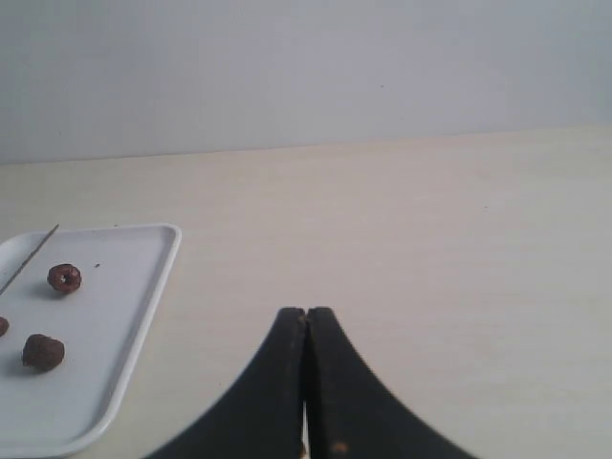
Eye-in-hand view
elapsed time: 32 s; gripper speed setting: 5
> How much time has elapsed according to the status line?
32 s
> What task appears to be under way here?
Possibly moving small items to or from a tray
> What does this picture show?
It shows a robot gripper's dark jaws over a light wooden table, with a pale tray of small dark brown items off to the left.
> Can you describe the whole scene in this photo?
A pale wooden tabletop fills most of the view, with a plain light grey wall behind it. On the left is a shallow white or grey tray holding a few small dark reddish-brown objects and a thin stick-like item. Dark gripper jaws point up from the bottom edge, with a small brownish thing just visible beside them.
> Do you think the tray located at (144,306) or the point at (388,36) is closer to the camera?
The tray located at (144,306)
